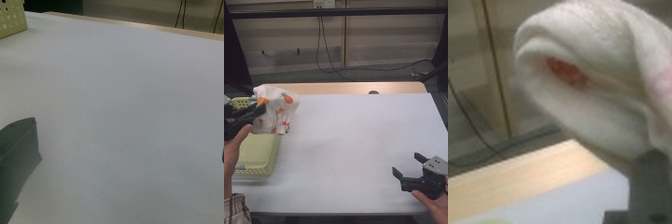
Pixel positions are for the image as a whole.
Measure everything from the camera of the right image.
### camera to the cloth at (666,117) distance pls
9.8 centimetres.

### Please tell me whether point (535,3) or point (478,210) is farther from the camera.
Point (535,3).

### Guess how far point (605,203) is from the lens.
45.6 centimetres.

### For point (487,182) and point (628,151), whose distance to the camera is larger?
Point (487,182).

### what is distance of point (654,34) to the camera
10.9 centimetres.

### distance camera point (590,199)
46.5 centimetres.

